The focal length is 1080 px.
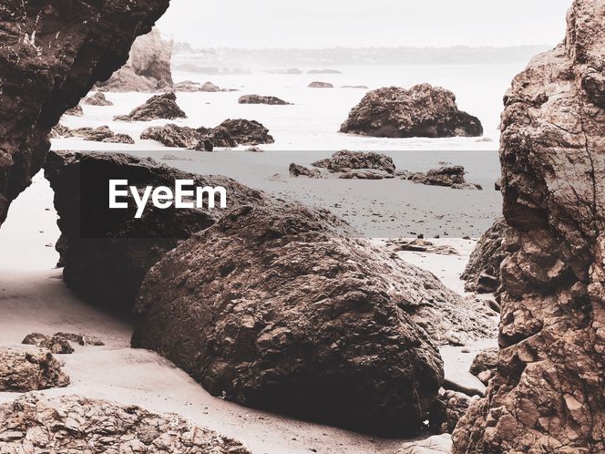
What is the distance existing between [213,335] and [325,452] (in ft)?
3.72

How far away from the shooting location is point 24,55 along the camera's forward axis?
6862mm

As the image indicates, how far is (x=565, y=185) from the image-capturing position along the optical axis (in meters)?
3.82

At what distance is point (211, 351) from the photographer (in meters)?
6.16

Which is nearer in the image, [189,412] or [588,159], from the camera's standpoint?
[588,159]

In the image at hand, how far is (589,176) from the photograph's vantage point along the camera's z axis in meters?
3.78

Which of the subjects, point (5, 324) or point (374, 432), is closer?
point (374, 432)

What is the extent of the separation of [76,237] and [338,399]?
307cm

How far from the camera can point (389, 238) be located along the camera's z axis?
11003 mm

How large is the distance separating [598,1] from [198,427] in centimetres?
218

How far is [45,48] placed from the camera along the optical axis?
6.96m

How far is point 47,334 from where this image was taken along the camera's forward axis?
7.04 metres

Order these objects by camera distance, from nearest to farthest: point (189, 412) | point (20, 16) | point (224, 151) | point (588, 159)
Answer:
point (588, 159)
point (189, 412)
point (20, 16)
point (224, 151)

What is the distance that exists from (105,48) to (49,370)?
2.62 metres

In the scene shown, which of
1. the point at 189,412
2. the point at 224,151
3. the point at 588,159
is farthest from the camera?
the point at 224,151

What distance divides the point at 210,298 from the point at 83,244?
2.02 metres

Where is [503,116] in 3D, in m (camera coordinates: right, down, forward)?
(0.76, -0.42, 4.13)

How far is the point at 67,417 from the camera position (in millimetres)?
3804

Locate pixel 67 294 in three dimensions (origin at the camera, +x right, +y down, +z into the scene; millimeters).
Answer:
(-1781, 515, 8145)

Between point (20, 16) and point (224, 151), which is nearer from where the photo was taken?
point (20, 16)

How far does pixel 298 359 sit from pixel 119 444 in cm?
213

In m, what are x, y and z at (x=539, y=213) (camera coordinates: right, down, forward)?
(0.87, -0.05, 3.99)

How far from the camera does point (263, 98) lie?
104 feet
